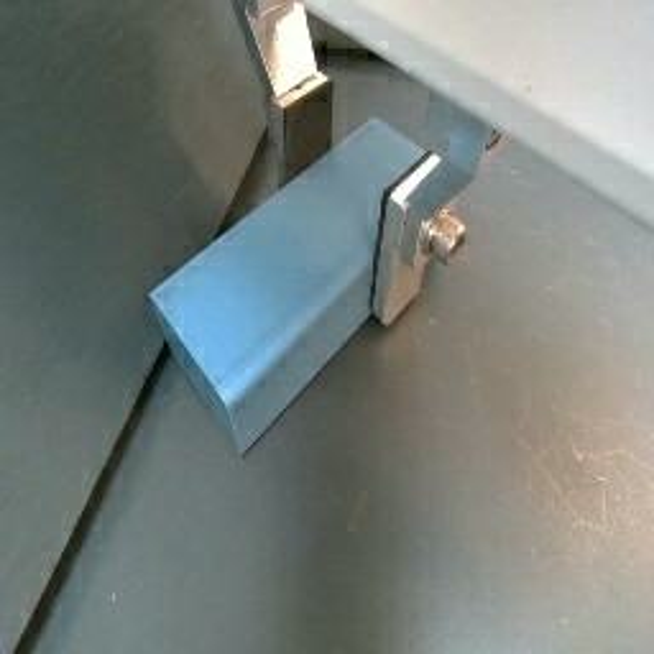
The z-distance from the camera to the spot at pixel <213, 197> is 6in.
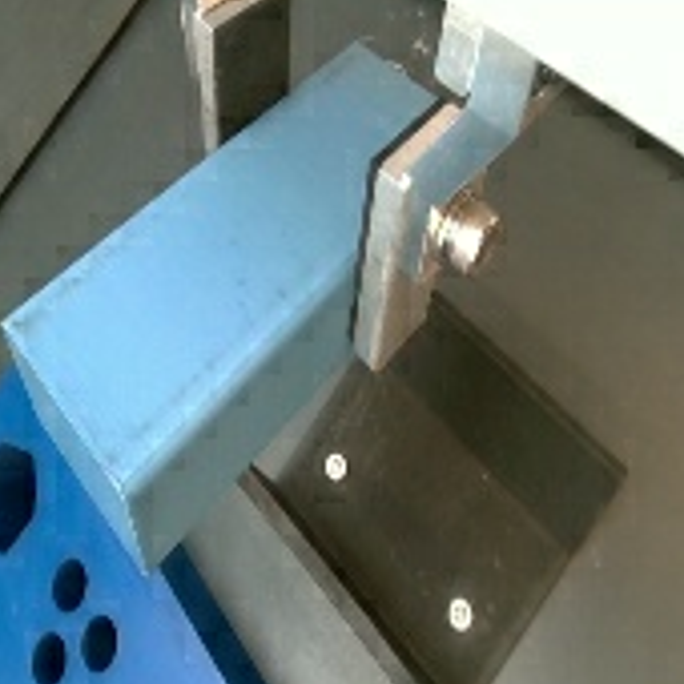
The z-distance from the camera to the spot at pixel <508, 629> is 11in.
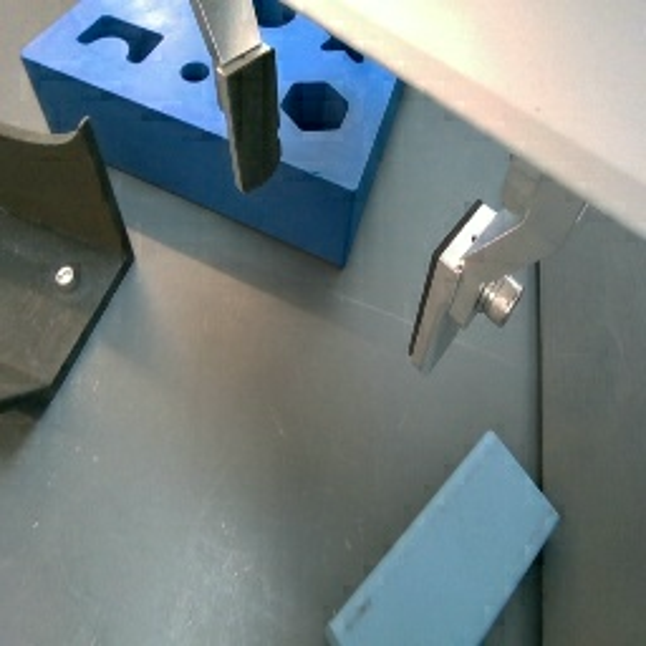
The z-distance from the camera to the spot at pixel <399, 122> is 13in.
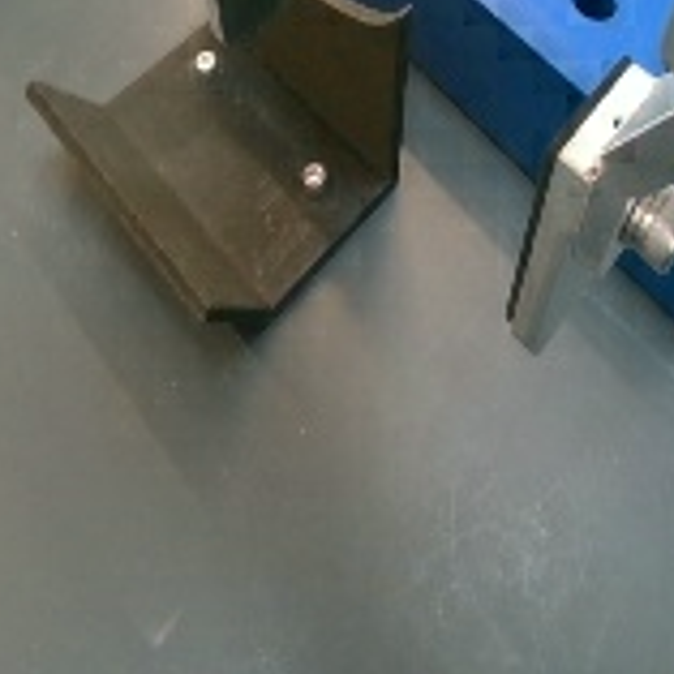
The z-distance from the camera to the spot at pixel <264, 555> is 9in.
